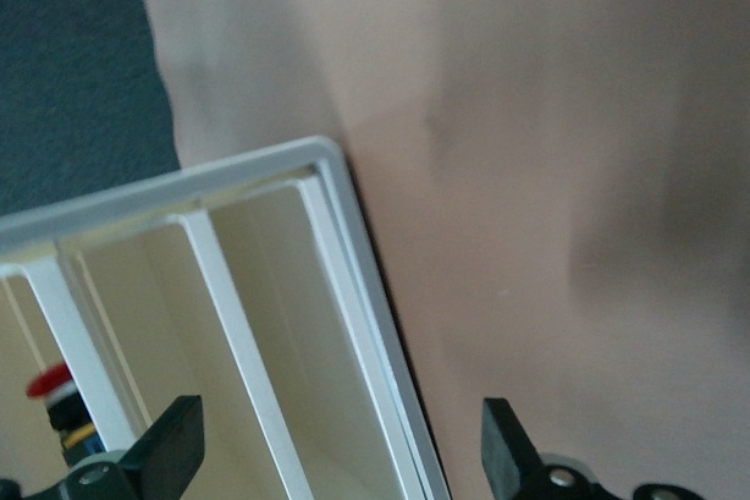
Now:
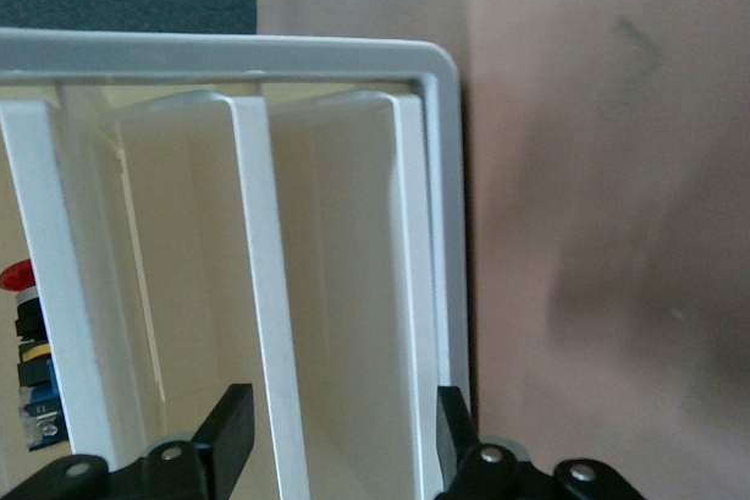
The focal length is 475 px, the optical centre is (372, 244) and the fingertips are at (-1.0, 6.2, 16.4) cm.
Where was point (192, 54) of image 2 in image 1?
[147, 195]
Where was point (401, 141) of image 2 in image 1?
[312, 210]
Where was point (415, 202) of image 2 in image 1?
[334, 251]
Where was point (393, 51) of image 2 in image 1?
[289, 151]
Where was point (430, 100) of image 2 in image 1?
[326, 176]
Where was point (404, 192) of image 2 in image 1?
[324, 246]
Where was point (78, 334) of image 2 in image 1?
[113, 412]
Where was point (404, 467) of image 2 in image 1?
[381, 452]
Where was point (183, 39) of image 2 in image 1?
[139, 188]
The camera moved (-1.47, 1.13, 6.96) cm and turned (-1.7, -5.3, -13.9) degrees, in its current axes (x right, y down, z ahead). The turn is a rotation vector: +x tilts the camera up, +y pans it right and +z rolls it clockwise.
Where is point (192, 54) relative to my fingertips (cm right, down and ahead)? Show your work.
In image 1: (147, 195)
Lens distortion: small
Without the rotation = (147, 195) rotated by (1.7, 5.3, 13.9) degrees = (216, 137)
Disparity in y = 137 - 54 = 83 px
Pixels from centre = 137 - 244 = -107 px
Depth = (focal length * move down - pixels from centre * move ahead) / disparity = (475 * 1.13 - (-107) * 6.96) / 83 = (536.75 - (-744.72)) / 83 = 1281.47 / 83 = 15.4 cm
Right of the camera = (x - centre x) * depth / focal length = (192 - 372) * 15.4 / 475 = -5.8 cm
Down from the camera = (y - centre y) * depth / focal length = (54 - 244) * 15.4 / 475 = -6.2 cm
From the fingertips = (right, down, depth) - fingertips = (-5.8, -6.2, 15.4) - (-1.0, 6.2, 16.4) = (-4.8, -12.4, -1.0) cm
Would closing now pinch that exact spot? no
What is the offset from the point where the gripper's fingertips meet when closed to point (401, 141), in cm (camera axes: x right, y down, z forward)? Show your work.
In image 1: (312, 210)
Lens distortion: small
Without the rotation = (312, 210) rotated by (1.7, 5.3, 13.9) degrees = (367, 188)
Disparity in y = 188 - 141 = 47 px
Pixels from centre = 188 - 244 = -56 px
Depth = (focal length * move down - pixels from centre * move ahead) / disparity = (475 * 1.13 - (-56) * 6.96) / 47 = (536.75 - (-389.76)) / 47 = 926.51 / 47 = 19.7 cm
Right of the camera = (x - centre x) * depth / focal length = (401 - 372) * 19.7 / 475 = 1.2 cm
Down from the camera = (y - centre y) * depth / focal length = (141 - 244) * 19.7 / 475 = -4.3 cm
From the fingertips = (right, down, depth) - fingertips = (1.2, -4.3, 19.7) - (-1.0, 6.2, 16.4) = (2.2, -10.5, 3.3) cm
Would closing now pinch that exact spot? no
